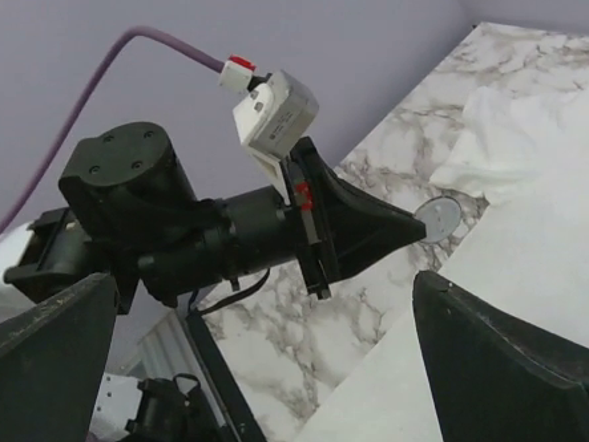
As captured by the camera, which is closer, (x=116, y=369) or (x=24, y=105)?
(x=24, y=105)

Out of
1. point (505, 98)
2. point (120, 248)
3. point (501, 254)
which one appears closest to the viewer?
point (120, 248)

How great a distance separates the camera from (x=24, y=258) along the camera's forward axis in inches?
14.82

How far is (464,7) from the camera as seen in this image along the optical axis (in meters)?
0.925

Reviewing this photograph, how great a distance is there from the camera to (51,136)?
71.2cm

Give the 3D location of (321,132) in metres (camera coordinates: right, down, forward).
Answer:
(0.046, -0.154, 0.904)

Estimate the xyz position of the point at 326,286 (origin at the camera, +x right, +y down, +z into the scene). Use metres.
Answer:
(0.022, 0.046, 0.370)

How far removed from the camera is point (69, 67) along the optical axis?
0.687 metres

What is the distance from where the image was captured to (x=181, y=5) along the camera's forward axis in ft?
2.364

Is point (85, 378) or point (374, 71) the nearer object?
point (85, 378)

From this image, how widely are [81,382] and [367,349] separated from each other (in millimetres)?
554

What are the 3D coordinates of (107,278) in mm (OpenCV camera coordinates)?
(-51, 15, 140)

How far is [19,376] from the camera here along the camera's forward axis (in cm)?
9.3

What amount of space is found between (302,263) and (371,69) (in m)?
0.625

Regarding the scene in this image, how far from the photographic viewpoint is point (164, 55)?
0.736 m

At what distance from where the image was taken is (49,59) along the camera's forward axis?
0.673 m

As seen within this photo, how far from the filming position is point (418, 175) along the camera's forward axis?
30.46 inches

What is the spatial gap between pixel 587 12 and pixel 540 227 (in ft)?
1.130

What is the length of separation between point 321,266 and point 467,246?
1.114 ft

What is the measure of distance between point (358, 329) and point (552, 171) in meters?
0.309

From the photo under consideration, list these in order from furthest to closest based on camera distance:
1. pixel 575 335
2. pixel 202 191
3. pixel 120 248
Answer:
pixel 202 191, pixel 575 335, pixel 120 248

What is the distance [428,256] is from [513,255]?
0.108 metres

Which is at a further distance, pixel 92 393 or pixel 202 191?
pixel 202 191
